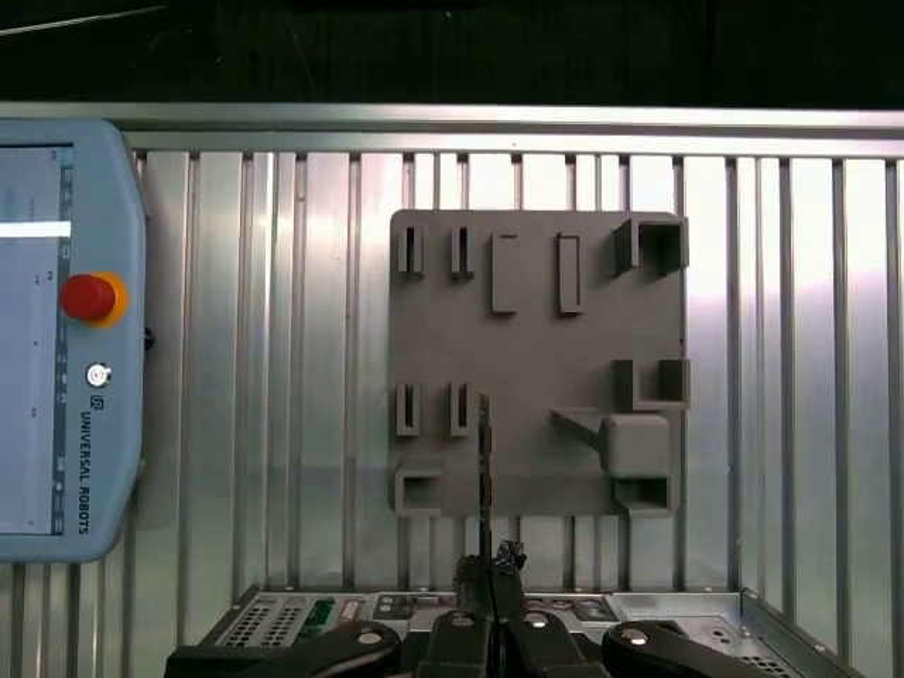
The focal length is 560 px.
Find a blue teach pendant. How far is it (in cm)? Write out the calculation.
Location: (57, 355)
Edges: (73, 120), (73, 562)
Size in pixels = 562 - 120 = 442 px
Actual size ≈ 29.0 cm
Distance = focal length × actual size / size in pixels = 560 × 29.0 / 442 = 36.7 cm
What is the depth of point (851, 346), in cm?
40.0
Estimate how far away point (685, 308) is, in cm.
40.1
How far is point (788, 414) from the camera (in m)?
0.40
